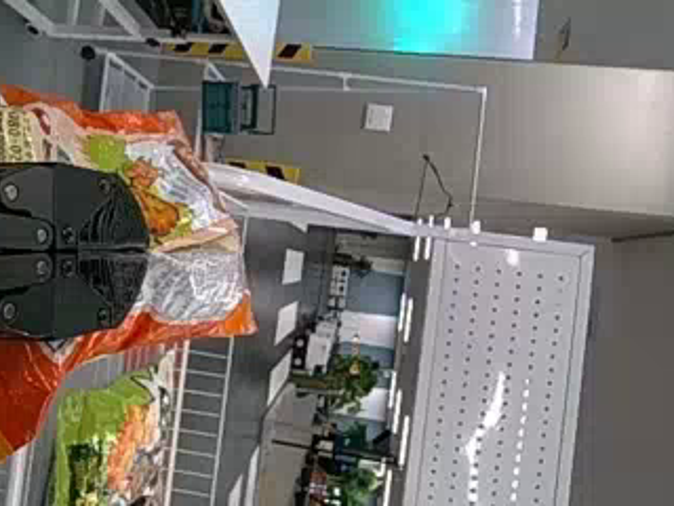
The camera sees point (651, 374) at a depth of 238.7 centimeters.
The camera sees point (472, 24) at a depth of 236.6 centimeters.
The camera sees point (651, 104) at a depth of 213.8 centimeters.
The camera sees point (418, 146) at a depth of 220.5 centimeters.
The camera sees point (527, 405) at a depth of 58.9 centimeters.
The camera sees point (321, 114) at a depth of 224.3 centimeters.
